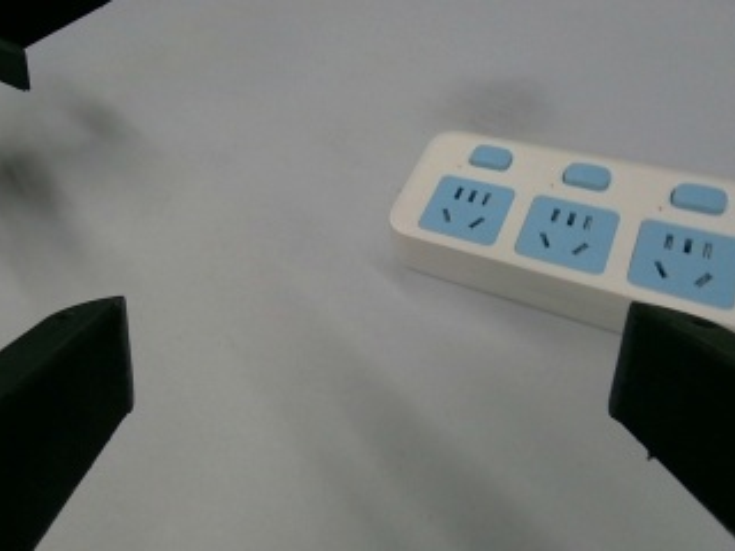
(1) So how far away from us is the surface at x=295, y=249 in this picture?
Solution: 26.6 cm
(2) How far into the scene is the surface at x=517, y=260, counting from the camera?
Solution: 20.8 cm
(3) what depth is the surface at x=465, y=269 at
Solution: 22.5 cm
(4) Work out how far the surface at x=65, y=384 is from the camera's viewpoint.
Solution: 6.9 cm
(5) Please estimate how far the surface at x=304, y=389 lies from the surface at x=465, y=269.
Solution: 8.9 cm
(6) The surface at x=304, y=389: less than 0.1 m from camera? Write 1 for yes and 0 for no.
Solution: 0
